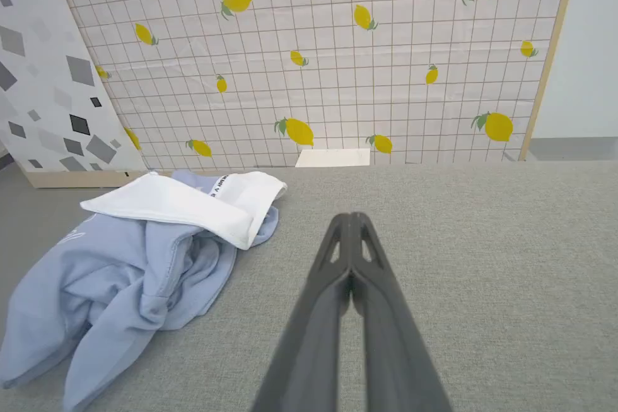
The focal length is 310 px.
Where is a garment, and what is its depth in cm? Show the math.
Location: (131, 276)
Edge pixels: (75, 229), (186, 323)
Apparent span = sqrt((186 - 75)^2 + (323 - 229)^2) = 145 px
Physical span ≈ 11.2 cm
Depth = focal length * physical span / apparent span = 310 * 11.2 / 145 = 23.9 cm
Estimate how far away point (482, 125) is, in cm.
88.2
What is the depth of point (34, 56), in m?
0.86
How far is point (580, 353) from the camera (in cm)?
20.2
